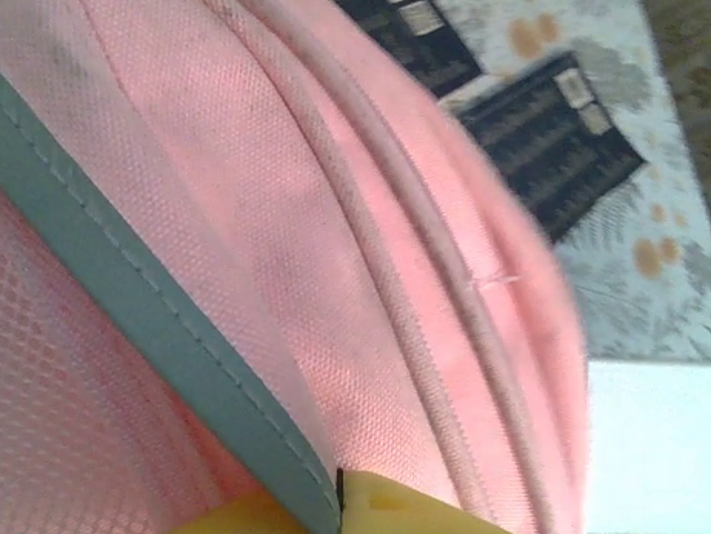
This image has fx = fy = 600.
### distance from camera to the grey trim strip near (105,265)? (in cm)
7.7

### Depth of the spot at pixel (133,322) from the viewer? (in cm)
7.6

### Along the viewing direction, how far away is the spot at pixel (108,494)? (in cm)
10.3

### Checking: how far is the spot at pixel (340,250) from my camera right now? (in cm)
12.2

### Could you figure out which of the spot at pixel (682,274) and the spot at pixel (256,5) is farther away?
spot at pixel (682,274)

### Let me know the depth of the spot at pixel (417,33). (in cm)
46.1

